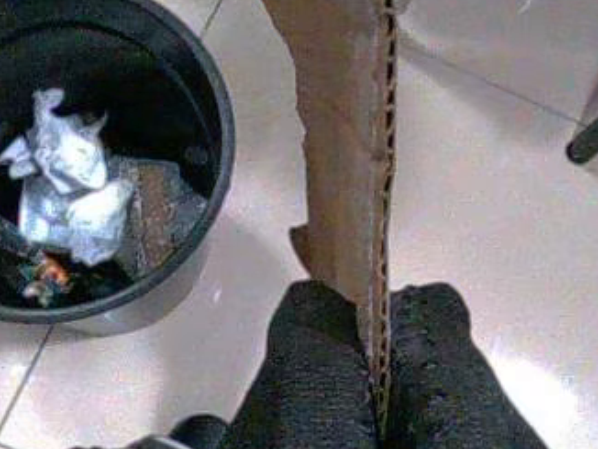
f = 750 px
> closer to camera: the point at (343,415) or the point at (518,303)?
the point at (343,415)
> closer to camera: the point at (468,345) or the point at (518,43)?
the point at (468,345)
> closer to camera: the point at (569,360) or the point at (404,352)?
the point at (404,352)
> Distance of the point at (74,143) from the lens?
62.4 centimeters
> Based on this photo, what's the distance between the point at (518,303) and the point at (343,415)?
70.7 centimeters
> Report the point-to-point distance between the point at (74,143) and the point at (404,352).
58.9 centimeters
